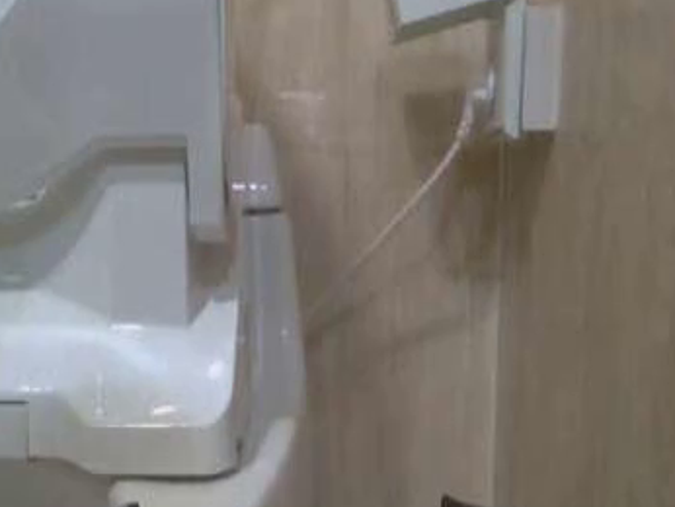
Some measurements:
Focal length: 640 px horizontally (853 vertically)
Could you figure out which of the spot at (88, 121) and the spot at (410, 437) is farther away? Format: JSON
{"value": "spot at (410, 437)"}
Could you figure out which of the spot at (102, 51) and the spot at (367, 367) is farther away? Format: JSON
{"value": "spot at (367, 367)"}
I want to know how far the spot at (88, 121) is from the spot at (178, 453). Give it in mm. Roughly is fine. Format: JSON
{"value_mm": 167}
In the actual world, the spot at (24, 272) is how far from the spot at (102, 51)? Give it in mm. Roughly is fine. Format: JSON
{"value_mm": 128}
